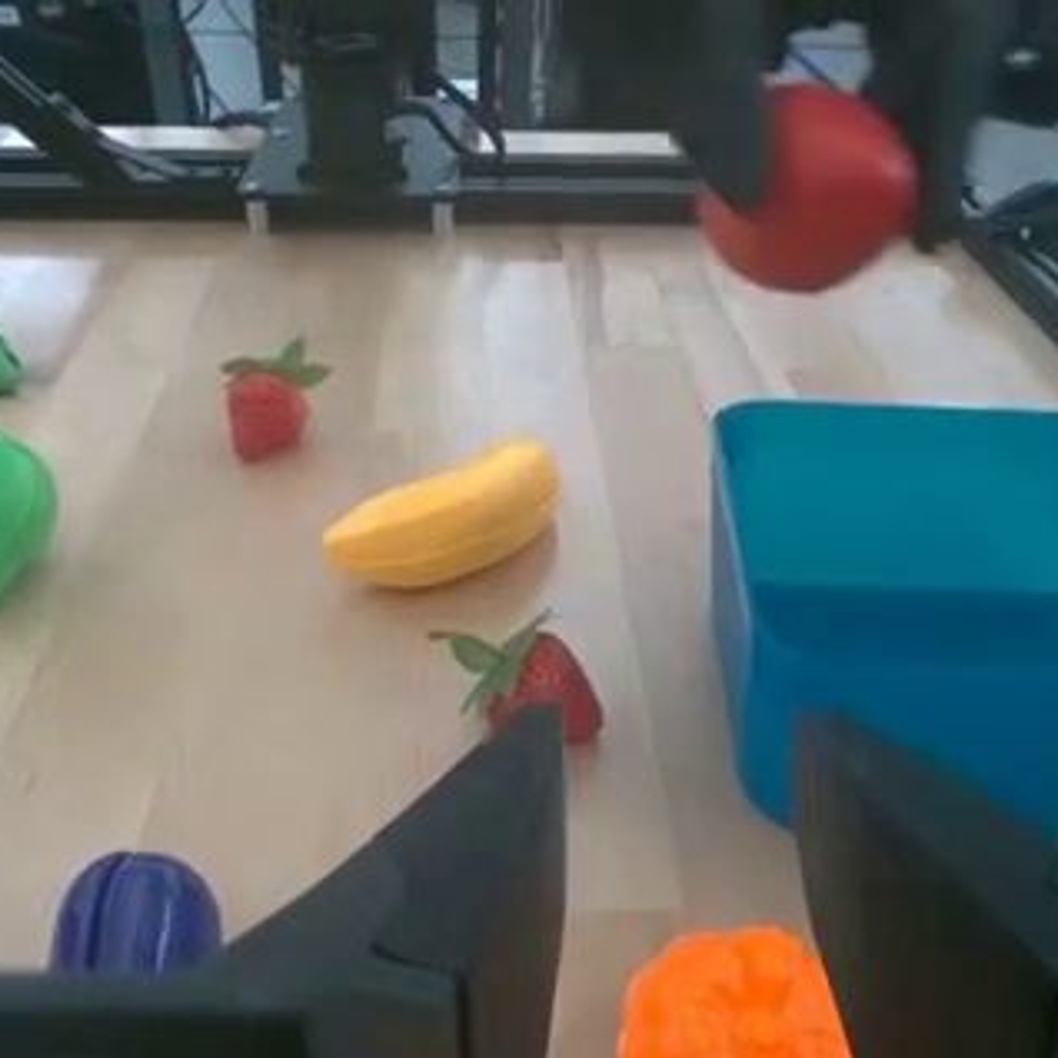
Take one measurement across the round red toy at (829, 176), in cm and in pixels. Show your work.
Physical size ≈ 4.3 cm
Endpoints: (755, 281), (877, 110)
Apparent size = sqrt((877 - 755)^2 + (281 - 110)^2) = 210 px
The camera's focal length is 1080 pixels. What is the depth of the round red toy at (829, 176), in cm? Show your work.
Distance from the camera = focal length * physical size / apparent size = 1080 * 4.3 / 210 = 22.1 cm
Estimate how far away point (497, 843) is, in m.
0.077
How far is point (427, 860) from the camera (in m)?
0.073
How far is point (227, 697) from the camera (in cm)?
32.7
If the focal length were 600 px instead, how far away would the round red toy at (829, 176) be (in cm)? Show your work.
Distance from the camera = focal length * physical size / apparent size = 600 * 4.3 / 210 = 12.3 cm
